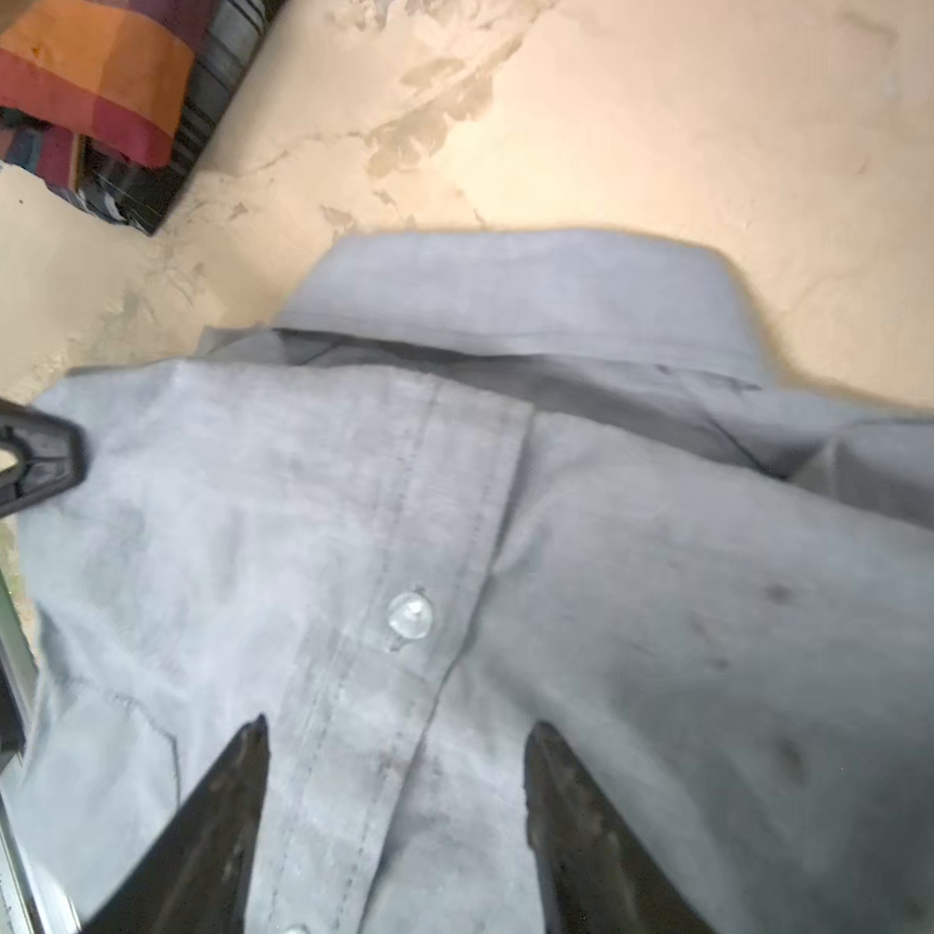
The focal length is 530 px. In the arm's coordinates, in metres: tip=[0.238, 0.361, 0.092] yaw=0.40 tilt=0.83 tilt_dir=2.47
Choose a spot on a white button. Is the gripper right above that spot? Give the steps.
White button: at (412, 614)
Where the gripper would land: (458, 721)
Error right in the image ≈ -0.010 m
Error up in the image ≈ 0.023 m
Image right, in the arm's axes = (cos(yaw), sin(yaw)) = (cos(0.40), sin(0.40)) = (0.921, 0.389)
Image up, in the arm's axes = (-sin(yaw), cos(yaw)) = (-0.389, 0.921)
Move = error right × image right + error up × image up = -0.010 × (0.921, 0.389) + 0.023 × (-0.389, 0.921) = (-0.018, 0.017) m
New position = tip + move = (0.238, 0.361) + (-0.018, 0.017) = (0.220, 0.378) m
Distance to move = √((-0.018)² + 0.017²) = 0.025 m
Lined up (within 0.02 m)? 0.025 ≥ 0.02, so no
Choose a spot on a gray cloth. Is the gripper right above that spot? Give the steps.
Gray cloth: at (510, 433)
Where the gripper would land: (458, 721)
Error right in the image ≈ 0.016 m
Error up in the image ≈ 0.064 m
Image right, in the arm's axes = (cos(yaw), sin(yaw)) = (cos(0.40), sin(0.40)) = (0.921, 0.389)
Image up, in the arm's axes = (-sin(yaw), cos(yaw)) = (-0.389, 0.921)
Move = error right × image right + error up × image up = 0.016 × (0.921, 0.389) + 0.064 × (-0.389, 0.921) = (-0.010, 0.065) m
New position = tip + move = (0.238, 0.361) + (-0.010, 0.065) = (0.228, 0.426) m
Distance to move = √((-0.010)² + 0.065²) = 0.066 m
Lined up (within 0.02 m)? 0.066 ≥ 0.02, so no
